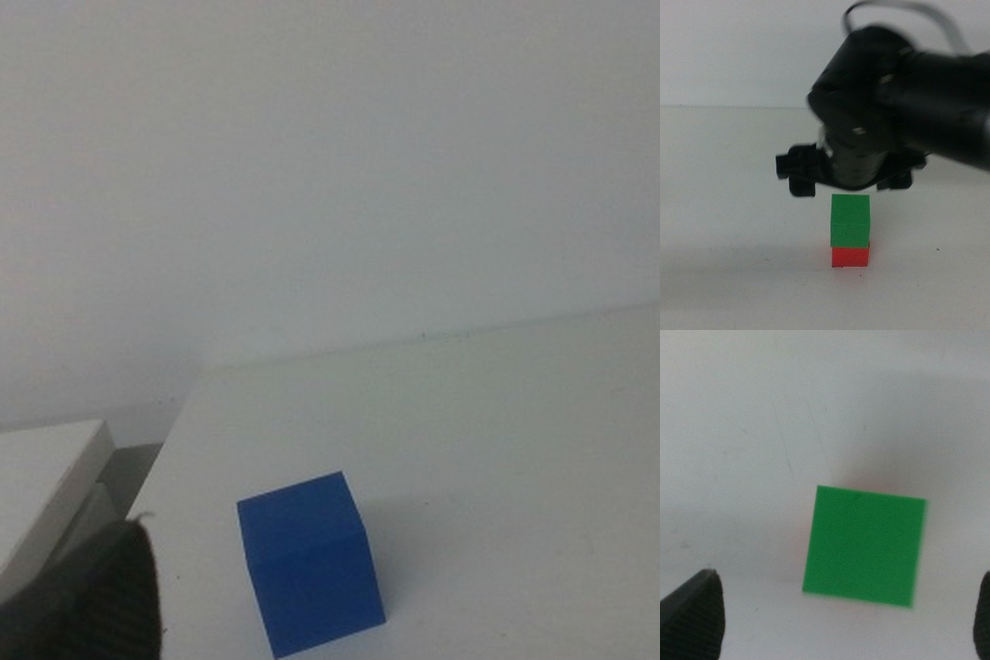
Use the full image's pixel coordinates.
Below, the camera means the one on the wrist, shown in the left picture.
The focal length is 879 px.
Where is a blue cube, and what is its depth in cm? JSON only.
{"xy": [310, 561], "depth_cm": 35.9}
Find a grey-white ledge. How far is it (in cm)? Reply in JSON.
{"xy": [69, 515], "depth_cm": 55.3}
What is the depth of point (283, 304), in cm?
64.1
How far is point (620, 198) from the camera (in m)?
0.600
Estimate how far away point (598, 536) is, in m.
0.415
